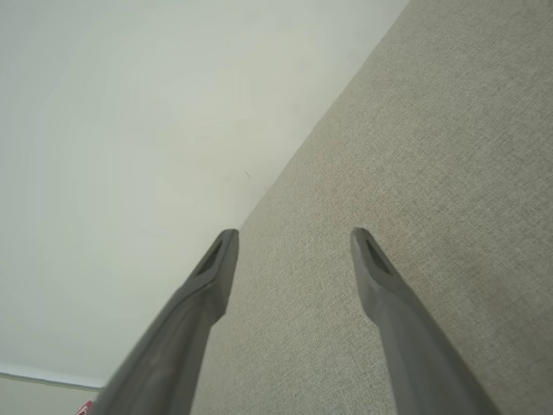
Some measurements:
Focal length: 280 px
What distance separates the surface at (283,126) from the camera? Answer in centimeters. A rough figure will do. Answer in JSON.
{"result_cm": 59}
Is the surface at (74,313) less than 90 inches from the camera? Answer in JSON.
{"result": true}
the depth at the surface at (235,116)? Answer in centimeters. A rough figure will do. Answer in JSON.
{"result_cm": 57}
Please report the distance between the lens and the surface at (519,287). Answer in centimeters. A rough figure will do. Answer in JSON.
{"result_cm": 12}
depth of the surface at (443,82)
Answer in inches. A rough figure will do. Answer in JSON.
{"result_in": 8}
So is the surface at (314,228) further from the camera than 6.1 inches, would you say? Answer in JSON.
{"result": true}
